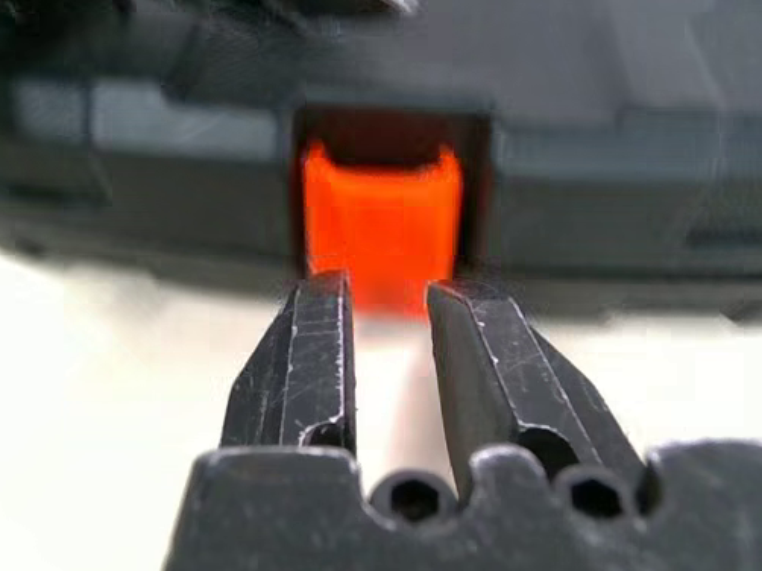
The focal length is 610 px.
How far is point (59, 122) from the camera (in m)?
0.123
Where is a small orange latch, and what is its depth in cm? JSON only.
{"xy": [383, 225], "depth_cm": 11.3}
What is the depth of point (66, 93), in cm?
12.3
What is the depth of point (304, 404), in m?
0.067
